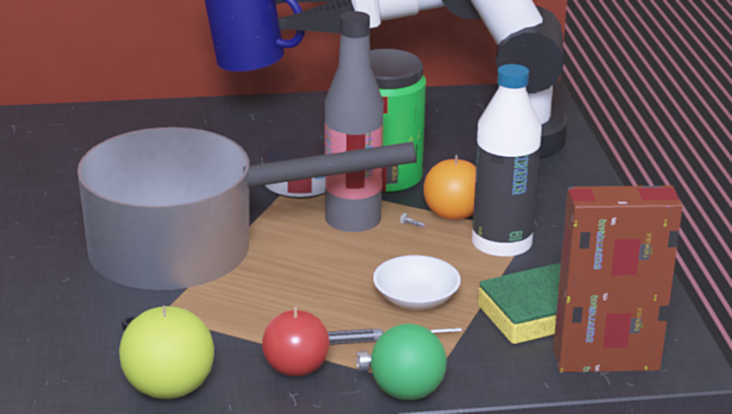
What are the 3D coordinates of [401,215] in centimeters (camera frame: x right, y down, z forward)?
(3.8, 0.9, 156.0)

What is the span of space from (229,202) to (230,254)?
60mm

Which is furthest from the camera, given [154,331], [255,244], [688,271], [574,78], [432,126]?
[574,78]

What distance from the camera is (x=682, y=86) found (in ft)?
12.81

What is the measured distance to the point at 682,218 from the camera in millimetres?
3296

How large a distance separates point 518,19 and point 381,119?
0.23m

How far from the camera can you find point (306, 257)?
150.5 cm

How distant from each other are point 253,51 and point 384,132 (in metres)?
0.20

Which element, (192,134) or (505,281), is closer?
(505,281)

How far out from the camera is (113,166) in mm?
1534

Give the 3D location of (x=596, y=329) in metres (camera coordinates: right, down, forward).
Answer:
(0.206, 0.109, 1.316)

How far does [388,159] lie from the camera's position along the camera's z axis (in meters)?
1.45

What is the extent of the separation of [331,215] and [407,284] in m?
0.14

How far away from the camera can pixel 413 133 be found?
1.59 m

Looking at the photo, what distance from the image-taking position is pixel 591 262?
4.202 feet

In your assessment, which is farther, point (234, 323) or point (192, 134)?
point (192, 134)

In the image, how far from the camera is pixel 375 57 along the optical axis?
5.244ft
